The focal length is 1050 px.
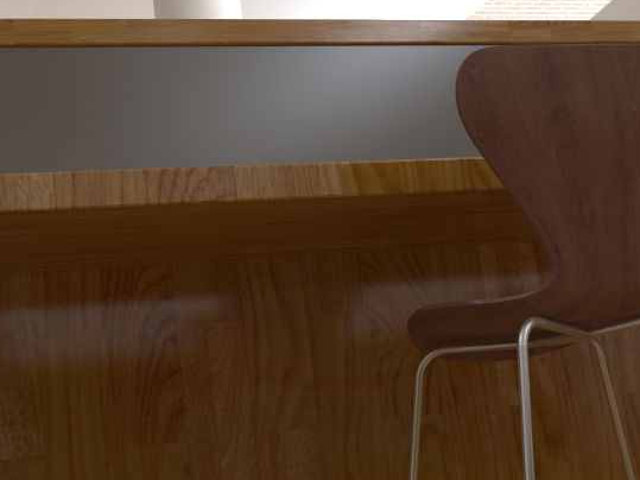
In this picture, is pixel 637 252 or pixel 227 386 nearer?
pixel 637 252

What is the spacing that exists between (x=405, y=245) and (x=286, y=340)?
272mm

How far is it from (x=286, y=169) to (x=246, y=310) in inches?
18.6

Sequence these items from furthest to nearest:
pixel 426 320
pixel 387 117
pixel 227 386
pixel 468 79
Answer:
pixel 387 117 > pixel 227 386 > pixel 426 320 > pixel 468 79

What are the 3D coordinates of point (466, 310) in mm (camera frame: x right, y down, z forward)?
(182, 89, 1339)

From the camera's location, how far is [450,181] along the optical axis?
1488mm

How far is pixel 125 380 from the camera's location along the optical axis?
68.0 inches

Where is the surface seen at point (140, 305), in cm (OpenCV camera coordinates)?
(-30, 11, 176)

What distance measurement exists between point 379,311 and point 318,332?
0.12 metres

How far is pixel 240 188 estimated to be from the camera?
1384mm

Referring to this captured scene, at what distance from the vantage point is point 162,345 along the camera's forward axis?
69.3 inches

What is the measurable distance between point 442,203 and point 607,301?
1.03 ft

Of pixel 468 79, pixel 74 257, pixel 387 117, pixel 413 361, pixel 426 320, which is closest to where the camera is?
pixel 468 79

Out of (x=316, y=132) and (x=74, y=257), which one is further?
(x=316, y=132)

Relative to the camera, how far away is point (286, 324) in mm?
1841

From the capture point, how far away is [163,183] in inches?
53.1

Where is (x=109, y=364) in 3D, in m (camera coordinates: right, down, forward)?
(-0.35, 0.21, 1.73)

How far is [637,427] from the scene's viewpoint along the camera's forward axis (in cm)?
203

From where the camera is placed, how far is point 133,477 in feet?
5.58

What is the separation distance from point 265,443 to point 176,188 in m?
0.60

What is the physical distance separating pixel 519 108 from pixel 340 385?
72 cm

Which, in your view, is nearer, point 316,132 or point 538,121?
point 538,121

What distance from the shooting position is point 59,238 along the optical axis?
1.47 metres
